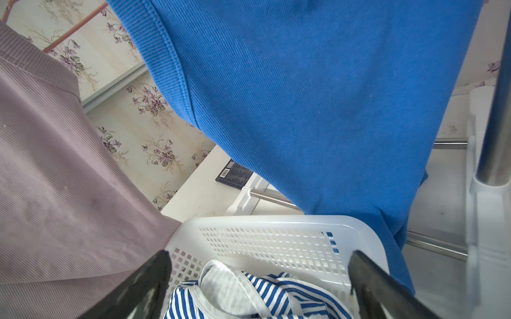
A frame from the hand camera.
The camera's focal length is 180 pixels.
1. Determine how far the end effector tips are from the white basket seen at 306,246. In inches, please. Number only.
6.8
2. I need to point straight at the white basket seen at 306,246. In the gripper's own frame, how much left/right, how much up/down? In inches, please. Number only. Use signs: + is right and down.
[2.6, 4.7]
